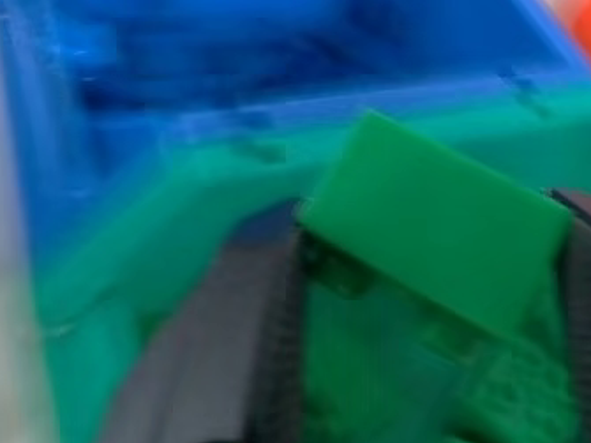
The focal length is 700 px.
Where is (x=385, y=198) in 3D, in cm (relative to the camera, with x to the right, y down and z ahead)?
(1.1, -0.3, 8.8)

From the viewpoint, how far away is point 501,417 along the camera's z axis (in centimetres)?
20.0

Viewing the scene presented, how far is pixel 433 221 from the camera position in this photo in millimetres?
86

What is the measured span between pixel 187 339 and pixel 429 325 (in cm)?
3.6

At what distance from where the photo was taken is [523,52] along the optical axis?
0.735 ft

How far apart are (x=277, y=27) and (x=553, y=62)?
11.5 centimetres

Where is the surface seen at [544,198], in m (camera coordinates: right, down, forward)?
(0.031, -0.003, 0.084)

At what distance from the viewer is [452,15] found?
25.5cm

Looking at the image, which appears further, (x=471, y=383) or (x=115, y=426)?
(x=471, y=383)

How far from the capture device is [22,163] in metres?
0.192

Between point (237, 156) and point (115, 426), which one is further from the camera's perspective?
point (237, 156)

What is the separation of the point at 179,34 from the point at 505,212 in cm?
20.4

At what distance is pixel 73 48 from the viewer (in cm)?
22.7

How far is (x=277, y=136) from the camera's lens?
6.17 inches

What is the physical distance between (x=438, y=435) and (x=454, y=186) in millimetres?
134

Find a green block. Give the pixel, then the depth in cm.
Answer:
[436,214], 8.6 cm

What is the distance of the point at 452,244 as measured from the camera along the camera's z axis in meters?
0.086
